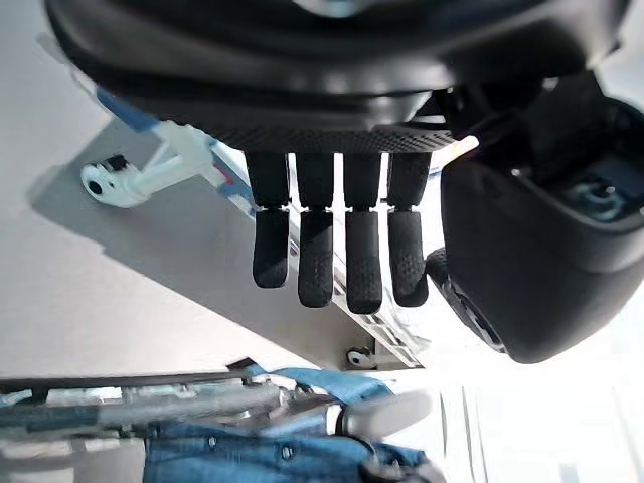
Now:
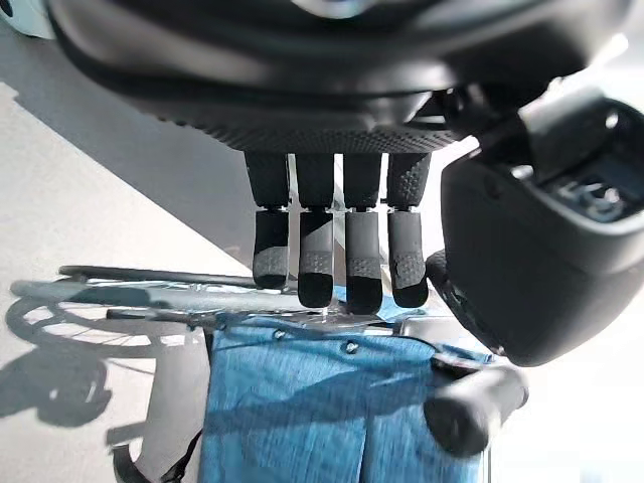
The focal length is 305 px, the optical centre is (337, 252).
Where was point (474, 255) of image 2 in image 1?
on the gripper
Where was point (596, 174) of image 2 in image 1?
on the gripper
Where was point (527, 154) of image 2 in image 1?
on the gripper
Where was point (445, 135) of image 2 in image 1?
on the gripper
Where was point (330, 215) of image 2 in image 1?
on the gripper
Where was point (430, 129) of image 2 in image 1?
on the gripper
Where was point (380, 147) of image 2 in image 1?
on the gripper
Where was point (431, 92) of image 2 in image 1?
on the gripper
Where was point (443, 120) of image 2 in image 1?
on the gripper
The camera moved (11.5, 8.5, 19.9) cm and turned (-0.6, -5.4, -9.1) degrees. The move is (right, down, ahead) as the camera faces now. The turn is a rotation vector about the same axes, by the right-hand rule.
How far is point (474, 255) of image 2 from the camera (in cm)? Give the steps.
Match in image 1: it moves with the camera, so can't triangulate
Depth by eye ~ 7.2 cm
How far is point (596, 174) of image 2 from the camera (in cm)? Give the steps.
Match in image 1: it moves with the camera, so can't triangulate
Depth by eye ~ 5.1 cm
